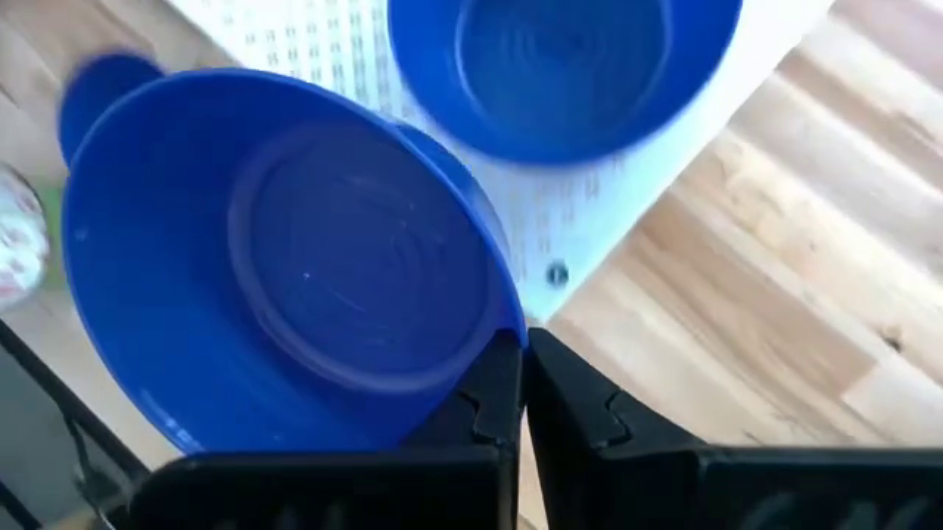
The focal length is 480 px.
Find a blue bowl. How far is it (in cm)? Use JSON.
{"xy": [548, 80], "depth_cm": 19.7}
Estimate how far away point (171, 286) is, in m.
0.14
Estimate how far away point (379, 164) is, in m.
0.13
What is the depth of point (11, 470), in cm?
157.7
